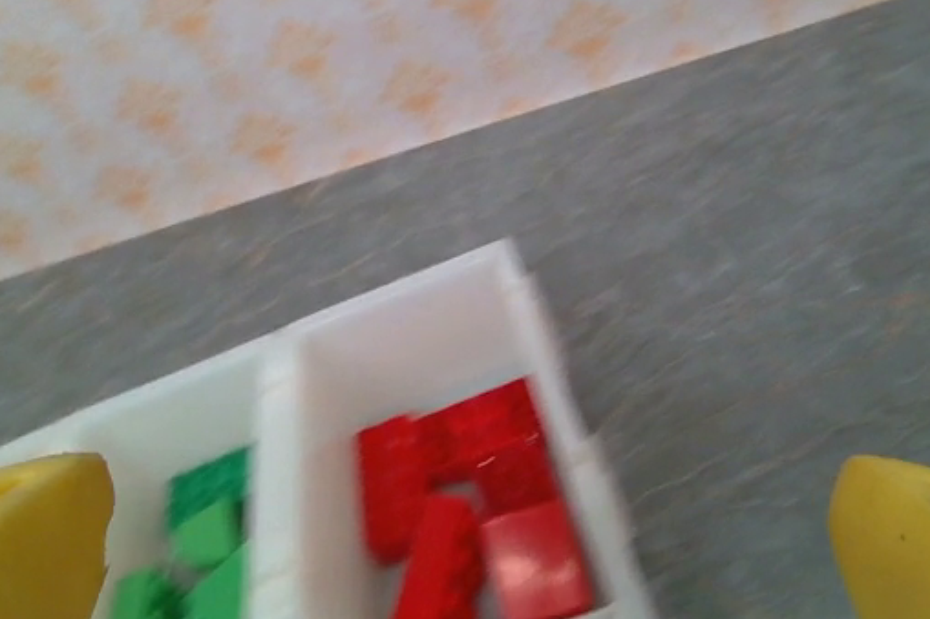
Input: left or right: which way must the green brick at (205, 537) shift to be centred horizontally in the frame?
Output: right
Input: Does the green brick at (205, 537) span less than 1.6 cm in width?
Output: no
